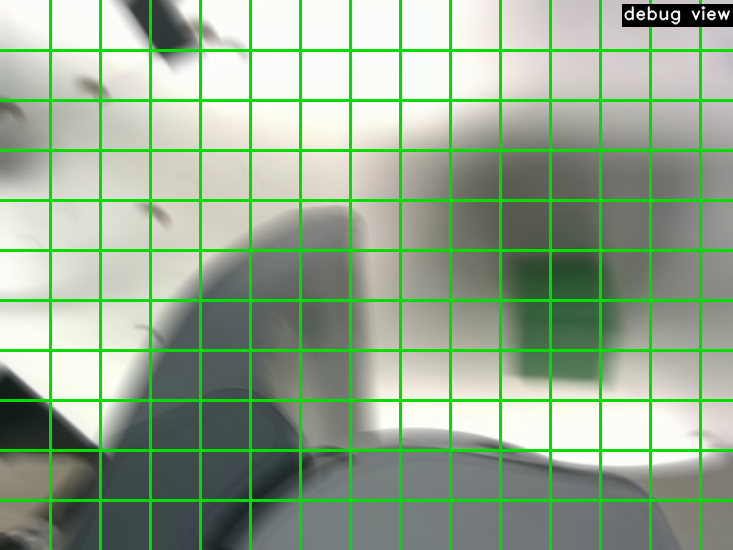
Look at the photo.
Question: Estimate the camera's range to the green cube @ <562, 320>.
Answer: 23.8 centimeters

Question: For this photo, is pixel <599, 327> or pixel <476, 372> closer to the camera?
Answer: pixel <599, 327>

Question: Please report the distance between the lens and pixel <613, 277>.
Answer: 25.6 centimeters

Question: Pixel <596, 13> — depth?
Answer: 18.7 centimeters

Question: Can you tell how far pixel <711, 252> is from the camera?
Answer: 23.8 centimeters

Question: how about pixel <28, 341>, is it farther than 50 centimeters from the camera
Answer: no

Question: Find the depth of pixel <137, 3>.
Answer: 21.3 centimeters

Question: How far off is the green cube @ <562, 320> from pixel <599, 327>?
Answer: 1.5 centimeters

